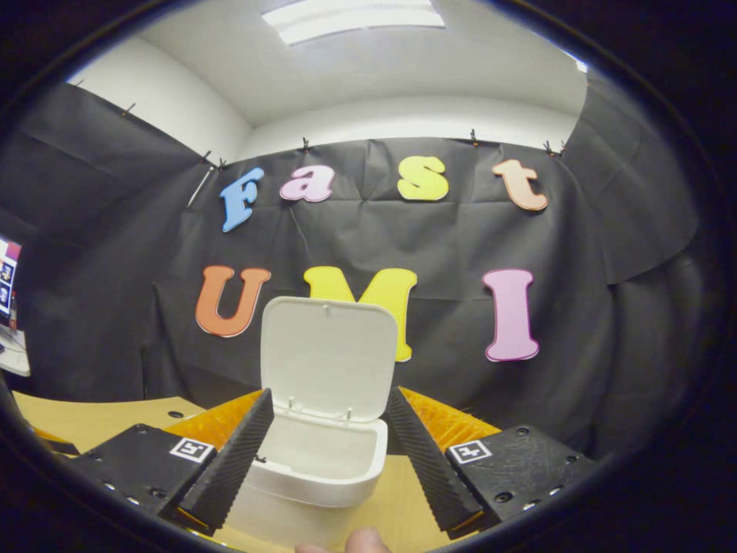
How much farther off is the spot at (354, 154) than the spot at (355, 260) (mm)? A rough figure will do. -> 190mm.
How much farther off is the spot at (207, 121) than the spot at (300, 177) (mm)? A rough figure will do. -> 369mm.
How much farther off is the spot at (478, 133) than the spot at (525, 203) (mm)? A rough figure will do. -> 181mm.
